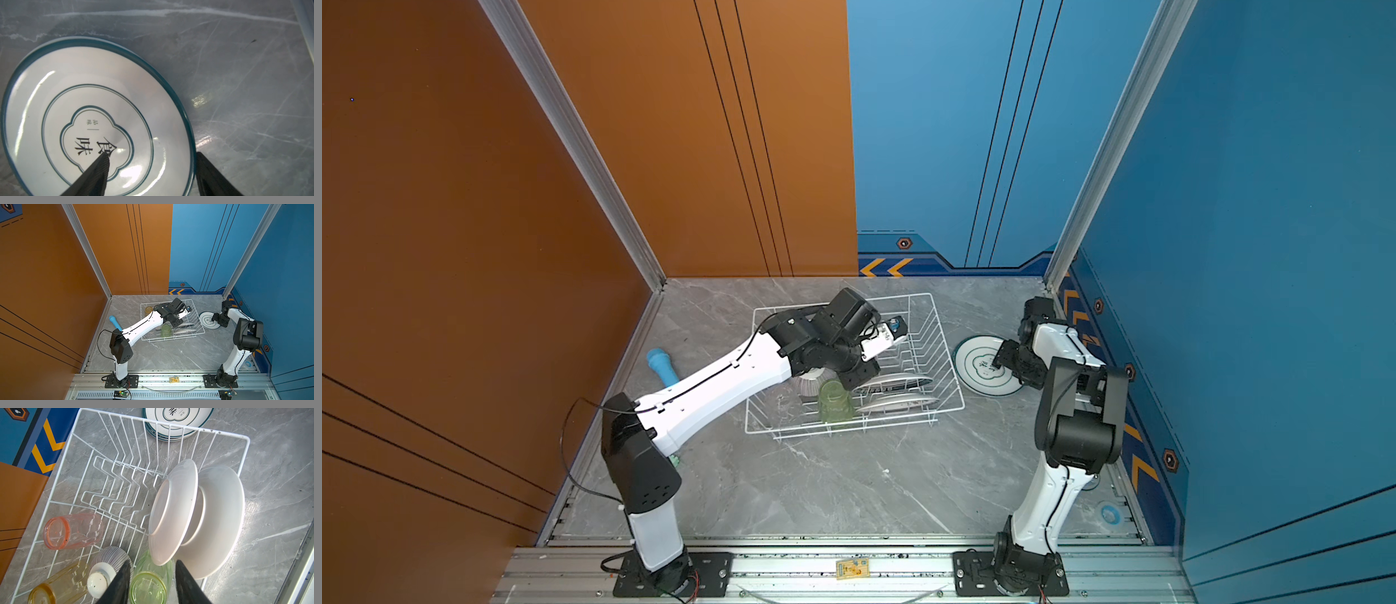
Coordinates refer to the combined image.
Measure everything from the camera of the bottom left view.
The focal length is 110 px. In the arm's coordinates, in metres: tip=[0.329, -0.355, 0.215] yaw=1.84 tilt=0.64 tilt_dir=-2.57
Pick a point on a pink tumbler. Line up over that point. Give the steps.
Pink tumbler: at (73, 531)
Where the gripper would land: (161, 549)
Gap right in the picture ≈ -0.185 m
Gap up in the picture ≈ 0.019 m
Picture right, in the arm's axes = (cos(yaw), sin(yaw)) = (cos(1.84), sin(1.84)) = (-0.266, 0.964)
Picture up, in the arm's axes = (-sin(yaw), cos(yaw)) = (-0.964, -0.266)
Move = gap right × picture right + gap up × picture up = -0.185 × (-0.266, 0.964) + 0.019 × (-0.964, -0.266) = (0.031, -0.183) m
Target = tip + move = (0.329, -0.355) + (0.031, -0.183) = (0.360, -0.538) m
Distance to move = √(0.031² + (-0.183)²) = 0.186 m
Already lined up (within 0.02 m)? 0.186 ≥ 0.02, so no
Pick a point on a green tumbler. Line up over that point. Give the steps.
Green tumbler: at (147, 587)
Where the gripper would land: (161, 549)
Gap right in the picture ≈ -0.026 m
Gap up in the picture ≈ -0.061 m
Picture right, in the arm's axes = (cos(yaw), sin(yaw)) = (cos(1.84), sin(1.84)) = (-0.266, 0.964)
Picture up, in the arm's axes = (-sin(yaw), cos(yaw)) = (-0.964, -0.266)
Move = gap right × picture right + gap up × picture up = -0.026 × (-0.266, 0.964) + (-0.061) × (-0.964, -0.266) = (0.066, -0.009) m
Target = tip + move = (0.329, -0.355) + (0.066, -0.009) = (0.395, -0.364) m
Distance to move = √(0.066² + (-0.009)²) = 0.067 m
Already lined up (within 0.02 m)? 0.067 ≥ 0.02, so no
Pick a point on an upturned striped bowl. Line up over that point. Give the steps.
Upturned striped bowl: at (108, 560)
Where the gripper would land: (161, 549)
Gap right in the picture ≈ -0.128 m
Gap up in the picture ≈ -0.044 m
Picture right, in the arm's axes = (cos(yaw), sin(yaw)) = (cos(1.84), sin(1.84)) = (-0.266, 0.964)
Picture up, in the arm's axes = (-sin(yaw), cos(yaw)) = (-0.964, -0.266)
Move = gap right × picture right + gap up × picture up = -0.128 × (-0.266, 0.964) + (-0.044) × (-0.964, -0.266) = (0.076, -0.112) m
Target = tip + move = (0.329, -0.355) + (0.076, -0.112) = (0.405, -0.467) m
Distance to move = √(0.076² + (-0.112)²) = 0.135 m
Already lined up (within 0.02 m)? 0.135 ≥ 0.02, so no
